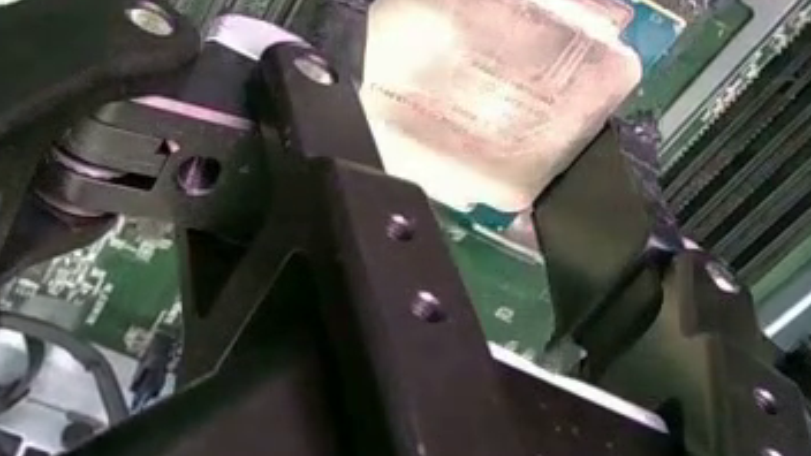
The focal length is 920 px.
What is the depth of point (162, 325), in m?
0.244
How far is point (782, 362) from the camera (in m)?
0.116
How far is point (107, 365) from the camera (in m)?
0.233
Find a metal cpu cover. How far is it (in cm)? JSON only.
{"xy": [498, 65], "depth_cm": 14.2}
